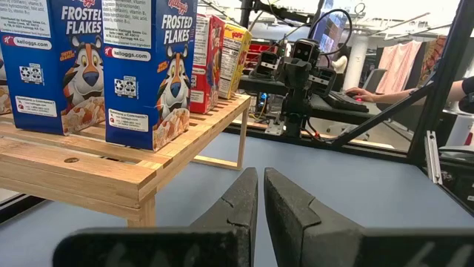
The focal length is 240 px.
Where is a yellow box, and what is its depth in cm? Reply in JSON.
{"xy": [238, 36], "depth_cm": 39.1}
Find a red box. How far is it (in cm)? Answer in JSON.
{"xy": [209, 24], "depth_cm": 28.1}
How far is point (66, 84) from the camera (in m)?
0.19
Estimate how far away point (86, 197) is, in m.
0.15
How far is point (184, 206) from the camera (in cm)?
40.0
